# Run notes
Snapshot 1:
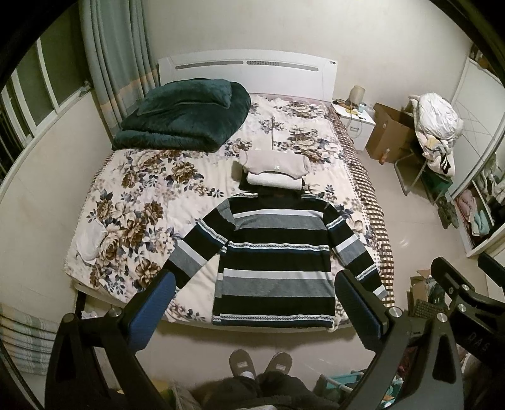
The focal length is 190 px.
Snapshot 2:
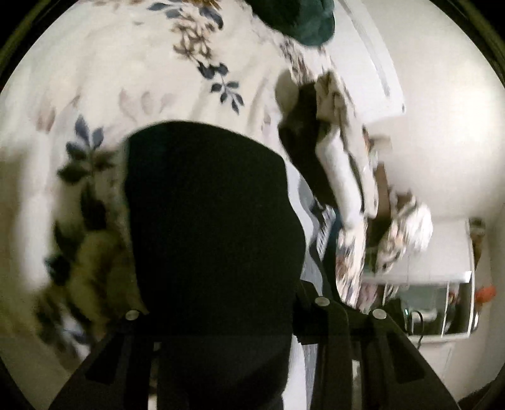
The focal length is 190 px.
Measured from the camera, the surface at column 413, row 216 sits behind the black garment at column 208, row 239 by 127.7 centimeters.
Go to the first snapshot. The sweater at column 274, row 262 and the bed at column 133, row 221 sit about 67.9 centimeters from each other.
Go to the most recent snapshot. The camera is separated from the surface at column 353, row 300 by 57.7 centimeters.
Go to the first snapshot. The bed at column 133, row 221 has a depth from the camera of 79.7 centimeters.
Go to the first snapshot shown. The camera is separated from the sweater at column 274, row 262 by 72.1 centimeters.
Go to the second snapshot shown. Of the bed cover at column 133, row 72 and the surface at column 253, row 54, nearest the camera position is the bed cover at column 133, row 72.
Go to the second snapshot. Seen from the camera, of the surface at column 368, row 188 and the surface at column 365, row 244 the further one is the surface at column 365, row 244.
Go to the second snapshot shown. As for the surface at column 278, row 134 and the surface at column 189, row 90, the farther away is the surface at column 278, row 134.
